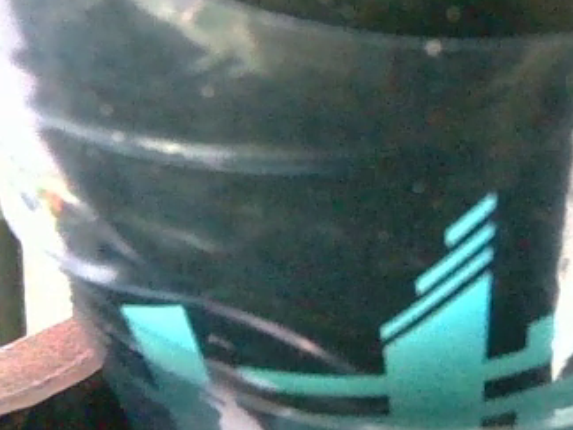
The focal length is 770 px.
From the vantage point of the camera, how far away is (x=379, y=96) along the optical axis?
4.7 cm

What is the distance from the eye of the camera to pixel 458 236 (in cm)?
5.0

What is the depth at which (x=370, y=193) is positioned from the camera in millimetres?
50

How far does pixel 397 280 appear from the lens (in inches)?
2.01

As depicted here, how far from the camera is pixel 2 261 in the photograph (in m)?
0.346
